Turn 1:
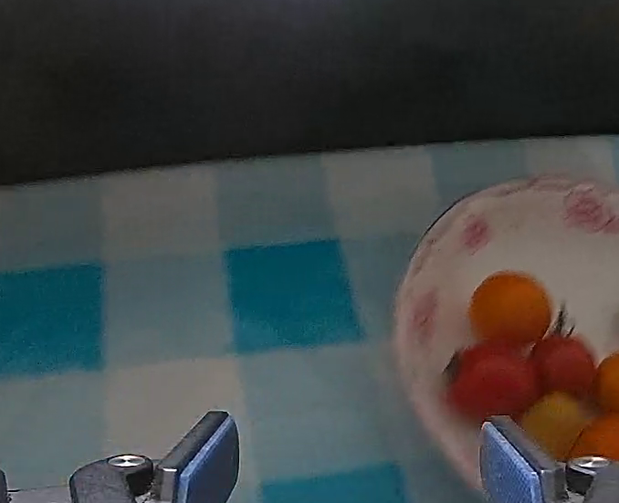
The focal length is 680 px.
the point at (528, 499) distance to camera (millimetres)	99
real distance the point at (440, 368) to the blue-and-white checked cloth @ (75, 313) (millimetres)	161
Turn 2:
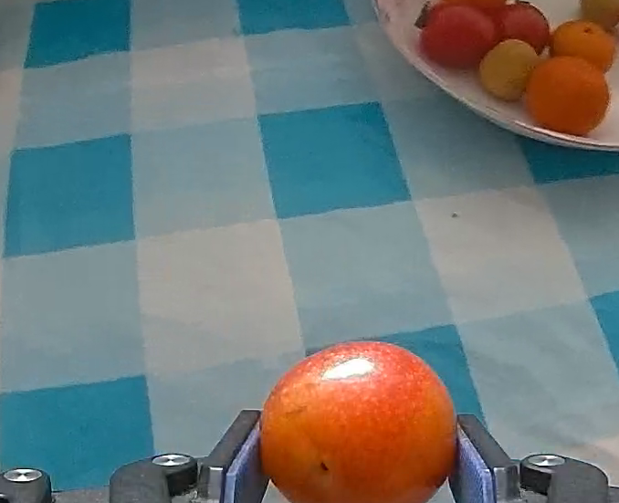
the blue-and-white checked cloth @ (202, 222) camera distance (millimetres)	269
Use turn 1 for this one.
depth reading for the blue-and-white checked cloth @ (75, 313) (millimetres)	293
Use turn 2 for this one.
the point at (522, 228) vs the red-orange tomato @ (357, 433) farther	point at (522, 228)
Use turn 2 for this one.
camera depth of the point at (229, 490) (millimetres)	110
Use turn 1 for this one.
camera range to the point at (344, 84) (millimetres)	320
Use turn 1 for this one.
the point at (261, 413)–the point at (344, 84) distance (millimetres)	158
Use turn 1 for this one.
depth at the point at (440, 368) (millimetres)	267
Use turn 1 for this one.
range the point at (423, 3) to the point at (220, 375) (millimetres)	184
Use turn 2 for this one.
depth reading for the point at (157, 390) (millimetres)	230
